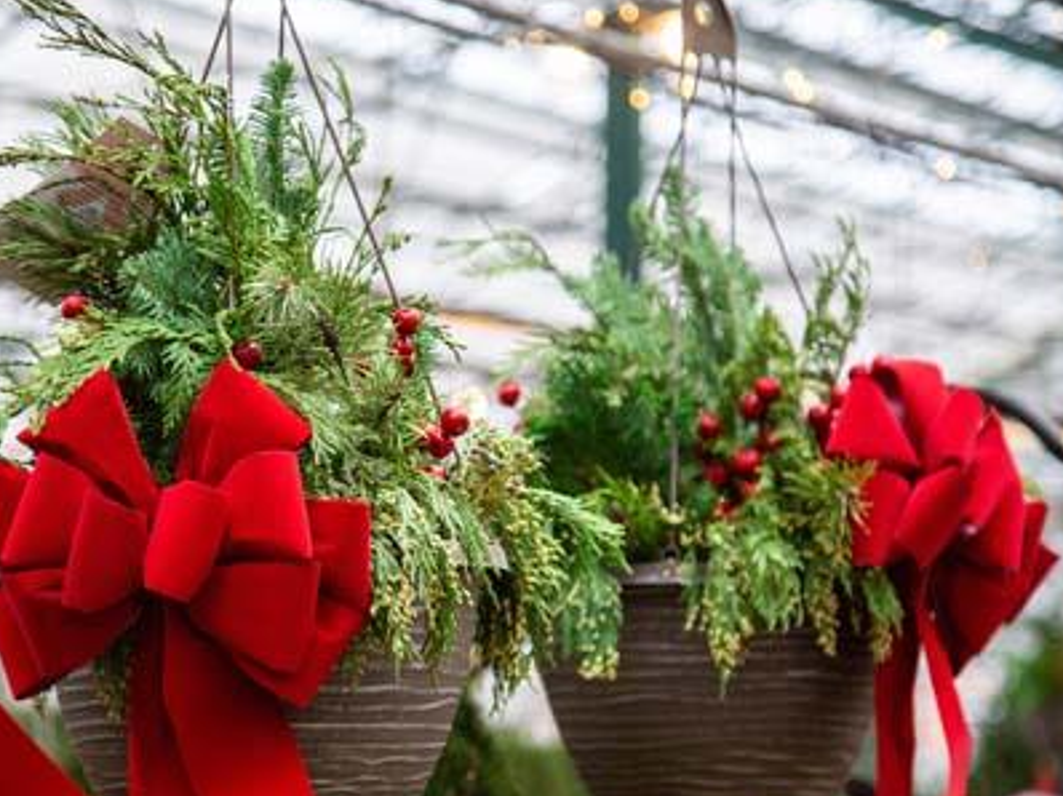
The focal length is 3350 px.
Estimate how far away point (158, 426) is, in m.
2.225
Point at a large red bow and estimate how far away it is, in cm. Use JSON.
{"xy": [941, 591], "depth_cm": 262.2}
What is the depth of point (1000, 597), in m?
2.611
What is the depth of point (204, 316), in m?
2.216
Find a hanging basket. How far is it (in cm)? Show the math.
Position in the image: (332, 735)
Edges: (76, 746), (450, 725)
Size in the image = √((450 − 76)² + (746 − 725)²) = 375 px
True size ≈ 24.8 cm
Depth = focal length × true size / size in the image = 3350 × 24.8 / 375 = 221.5 cm
